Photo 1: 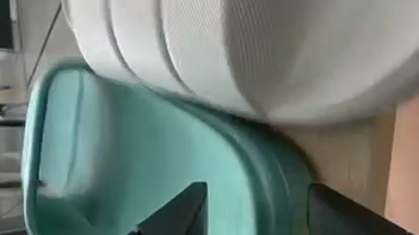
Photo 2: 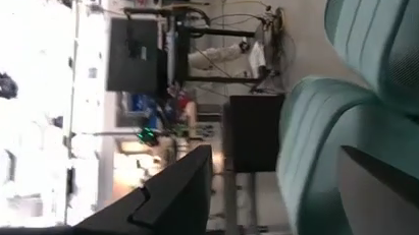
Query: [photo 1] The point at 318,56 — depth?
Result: Roughly 9.1 cm
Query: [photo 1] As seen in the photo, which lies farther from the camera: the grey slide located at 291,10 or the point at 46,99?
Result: The point at 46,99
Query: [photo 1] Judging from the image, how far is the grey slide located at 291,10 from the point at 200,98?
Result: Roughly 4.9 cm
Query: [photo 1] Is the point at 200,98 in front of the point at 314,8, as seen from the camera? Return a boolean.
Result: False
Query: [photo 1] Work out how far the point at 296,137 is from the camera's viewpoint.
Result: Roughly 12.6 cm
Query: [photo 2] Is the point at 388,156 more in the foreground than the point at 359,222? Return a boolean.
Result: False
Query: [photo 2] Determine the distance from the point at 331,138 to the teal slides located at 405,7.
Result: Roughly 7.7 cm
